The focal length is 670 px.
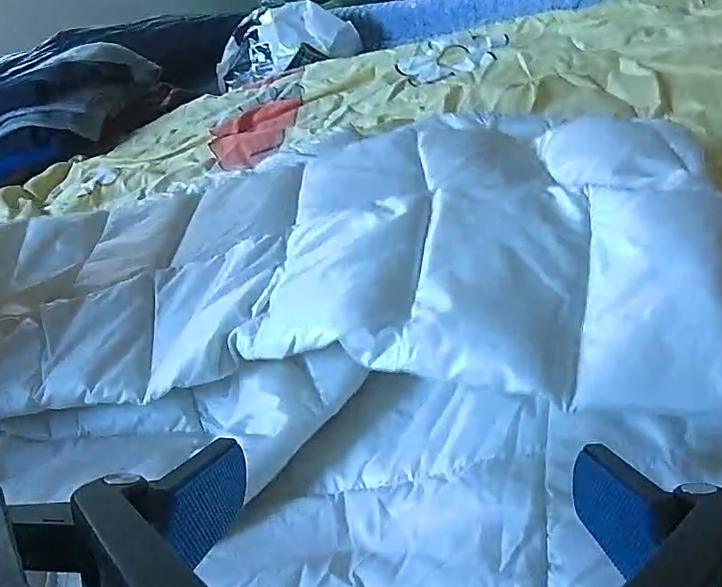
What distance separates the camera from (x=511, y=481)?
0.174m

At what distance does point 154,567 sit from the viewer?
0.231 feet

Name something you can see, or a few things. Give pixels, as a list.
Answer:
- jacket [471,267]

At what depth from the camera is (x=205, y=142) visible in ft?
1.906

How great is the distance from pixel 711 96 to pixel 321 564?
0.354m

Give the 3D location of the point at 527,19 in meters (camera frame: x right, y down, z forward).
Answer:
(0.153, -0.260, 0.581)

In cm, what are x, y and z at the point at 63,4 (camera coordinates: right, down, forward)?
(-98.4, -92.6, 187.3)

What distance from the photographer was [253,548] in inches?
7.58

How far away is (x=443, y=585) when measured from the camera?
157 mm

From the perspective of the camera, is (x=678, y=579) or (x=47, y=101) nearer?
(x=678, y=579)

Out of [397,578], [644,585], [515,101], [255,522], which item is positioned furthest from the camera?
[515,101]

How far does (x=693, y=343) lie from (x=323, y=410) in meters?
0.113

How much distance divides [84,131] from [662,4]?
596 mm

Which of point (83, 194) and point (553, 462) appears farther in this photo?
point (83, 194)

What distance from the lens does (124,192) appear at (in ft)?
1.757

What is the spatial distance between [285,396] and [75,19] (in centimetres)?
213.9

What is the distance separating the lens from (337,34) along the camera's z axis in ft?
2.467

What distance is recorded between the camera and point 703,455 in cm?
14.6
